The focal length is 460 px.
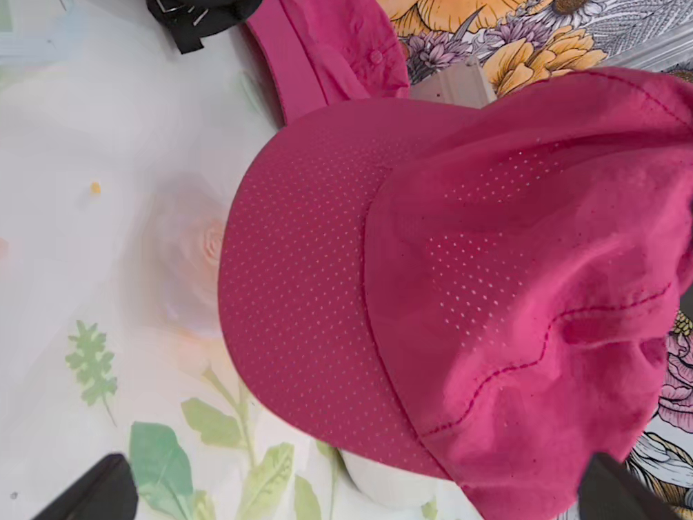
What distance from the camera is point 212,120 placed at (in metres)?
0.341

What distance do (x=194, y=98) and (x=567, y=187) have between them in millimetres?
266

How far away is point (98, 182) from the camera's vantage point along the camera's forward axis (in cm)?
24.7

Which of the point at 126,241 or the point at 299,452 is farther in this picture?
the point at 299,452

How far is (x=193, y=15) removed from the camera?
313 millimetres

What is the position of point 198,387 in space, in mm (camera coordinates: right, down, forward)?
(-82, 65, 269)

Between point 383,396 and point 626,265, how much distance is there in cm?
9.5

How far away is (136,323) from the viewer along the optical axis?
0.245 metres

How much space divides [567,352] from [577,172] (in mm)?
62

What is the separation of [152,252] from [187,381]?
0.069 metres

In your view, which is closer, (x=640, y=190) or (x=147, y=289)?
(x=640, y=190)

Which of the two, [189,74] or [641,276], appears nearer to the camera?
[641,276]

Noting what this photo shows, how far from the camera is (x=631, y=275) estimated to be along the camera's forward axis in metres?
0.159

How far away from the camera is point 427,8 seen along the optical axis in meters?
0.588

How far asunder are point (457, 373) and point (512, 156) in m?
0.079

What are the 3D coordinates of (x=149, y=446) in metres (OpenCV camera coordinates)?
(-0.094, 0.083, 0.235)

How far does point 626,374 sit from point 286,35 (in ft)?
1.236

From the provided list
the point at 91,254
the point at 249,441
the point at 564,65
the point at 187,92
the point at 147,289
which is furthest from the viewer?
the point at 564,65

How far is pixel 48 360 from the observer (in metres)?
0.206

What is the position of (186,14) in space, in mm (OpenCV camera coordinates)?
(-110, -159, 312)

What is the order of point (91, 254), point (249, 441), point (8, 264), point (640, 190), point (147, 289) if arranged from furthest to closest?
point (249, 441), point (147, 289), point (91, 254), point (8, 264), point (640, 190)

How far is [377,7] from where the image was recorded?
522 mm

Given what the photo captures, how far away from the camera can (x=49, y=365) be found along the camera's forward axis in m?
0.206
